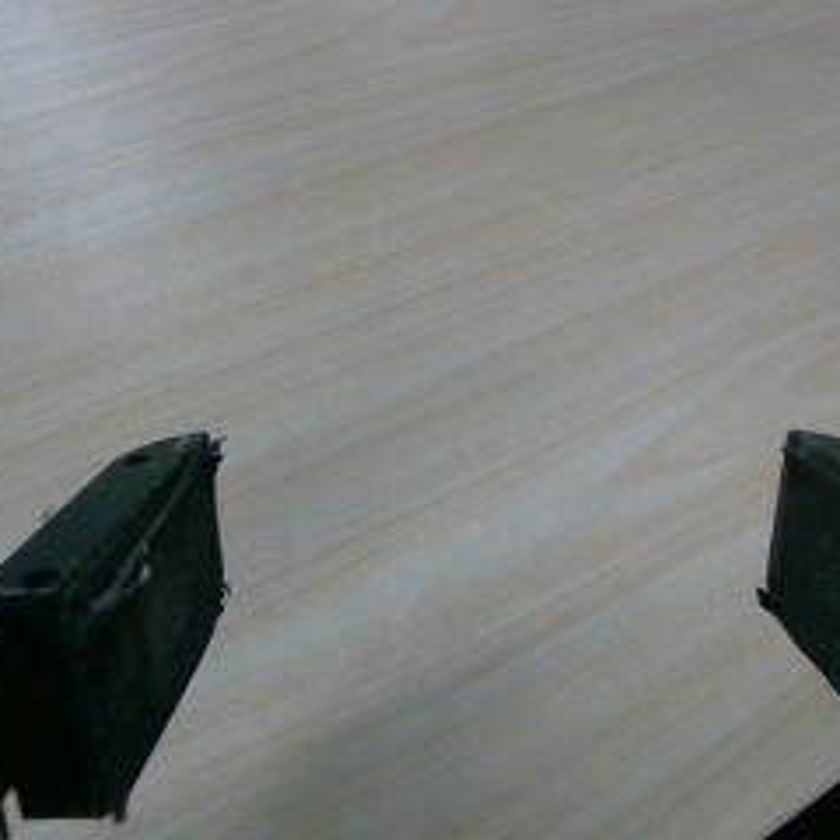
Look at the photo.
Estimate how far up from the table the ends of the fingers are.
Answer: ~1.6 inches
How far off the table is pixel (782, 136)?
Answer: ~0.0 inches
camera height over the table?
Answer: ~5.4 inches
